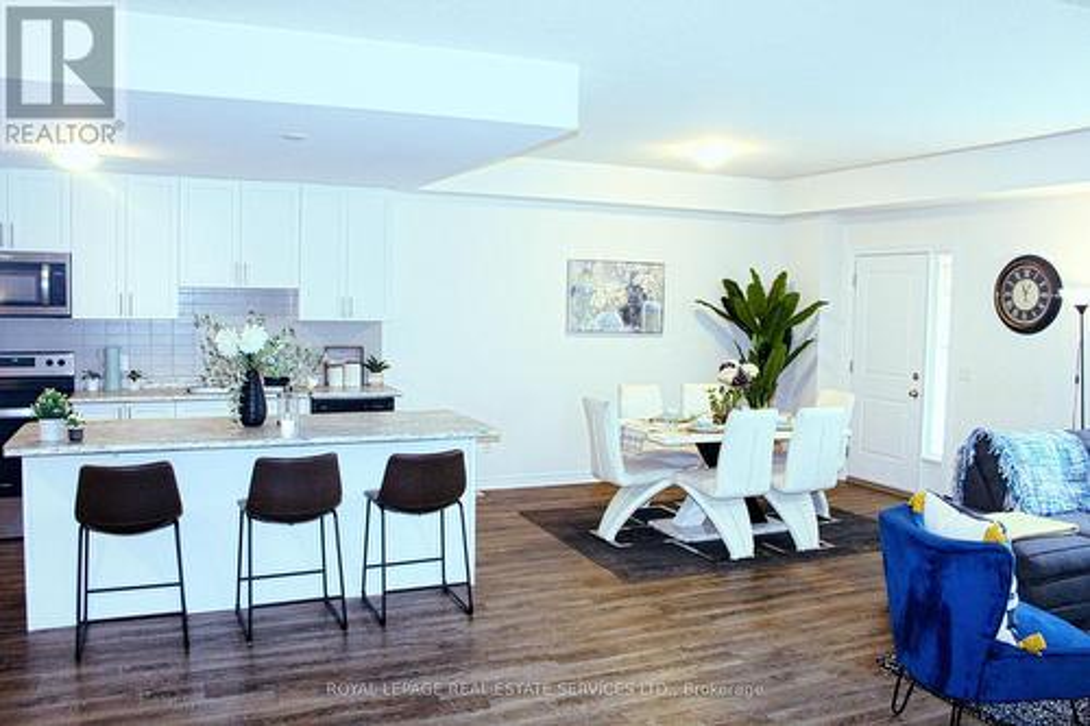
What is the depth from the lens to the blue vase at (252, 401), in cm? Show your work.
Opposite edges: (252, 369), (252, 427)
Actual size parallel to the image plane ≈ 31.7 cm
Size in pixels = 427 - 369 = 58 px
Focal length ≈ 900 px
Distance from the camera = focal length * actual size / size in pixels = 900 * 31.7 / 58 = 491.9 cm
